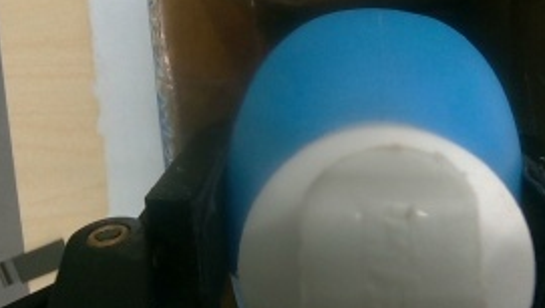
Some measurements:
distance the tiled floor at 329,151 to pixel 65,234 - not in frame
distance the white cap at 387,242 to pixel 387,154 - 1.3 cm
